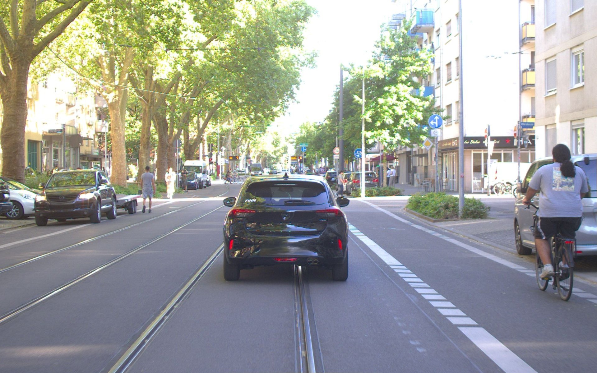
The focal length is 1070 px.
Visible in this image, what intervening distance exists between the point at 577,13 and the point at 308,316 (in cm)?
3233

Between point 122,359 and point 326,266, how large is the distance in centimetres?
571

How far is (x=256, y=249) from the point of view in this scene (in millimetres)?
13616

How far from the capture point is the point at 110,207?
32995 millimetres

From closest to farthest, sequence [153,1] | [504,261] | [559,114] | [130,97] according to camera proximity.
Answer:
[504,261] < [559,114] < [153,1] < [130,97]

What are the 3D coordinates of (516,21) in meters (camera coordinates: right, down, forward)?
(13.18, -9.61, 63.94)

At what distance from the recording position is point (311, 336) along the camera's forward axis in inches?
395

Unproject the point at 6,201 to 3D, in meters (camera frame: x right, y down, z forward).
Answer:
(-8.99, 0.58, 33.10)

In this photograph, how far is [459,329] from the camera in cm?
1050

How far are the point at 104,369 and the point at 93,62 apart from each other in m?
55.4

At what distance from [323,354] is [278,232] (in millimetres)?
4712

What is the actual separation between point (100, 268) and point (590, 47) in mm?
27384

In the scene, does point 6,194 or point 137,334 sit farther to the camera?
point 6,194

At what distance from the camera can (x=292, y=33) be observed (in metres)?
70.1

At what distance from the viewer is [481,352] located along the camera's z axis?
9.04 meters

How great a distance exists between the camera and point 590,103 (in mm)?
39082

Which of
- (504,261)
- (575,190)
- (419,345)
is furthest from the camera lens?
(504,261)

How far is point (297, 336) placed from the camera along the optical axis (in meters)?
9.80

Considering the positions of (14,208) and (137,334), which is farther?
(14,208)

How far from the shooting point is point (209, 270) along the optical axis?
16.2m

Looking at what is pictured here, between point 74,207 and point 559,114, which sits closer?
point 74,207

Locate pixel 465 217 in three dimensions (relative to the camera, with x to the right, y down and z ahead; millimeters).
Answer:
(5430, 1113, 34341)

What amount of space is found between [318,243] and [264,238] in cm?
70
